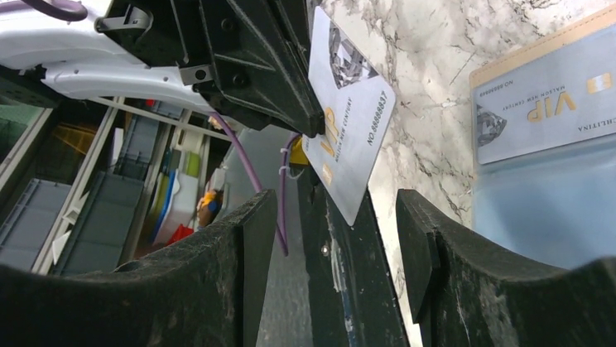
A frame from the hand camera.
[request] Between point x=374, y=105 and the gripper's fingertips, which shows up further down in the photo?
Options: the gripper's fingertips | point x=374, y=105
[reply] the gripper's fingertips
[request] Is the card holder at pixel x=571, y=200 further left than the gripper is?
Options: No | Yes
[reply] No
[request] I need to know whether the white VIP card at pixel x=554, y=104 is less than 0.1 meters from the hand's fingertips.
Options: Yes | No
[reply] No
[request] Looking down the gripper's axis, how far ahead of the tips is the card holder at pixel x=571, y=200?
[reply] 10 millimeters
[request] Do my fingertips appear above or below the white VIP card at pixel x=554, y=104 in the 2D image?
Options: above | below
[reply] below
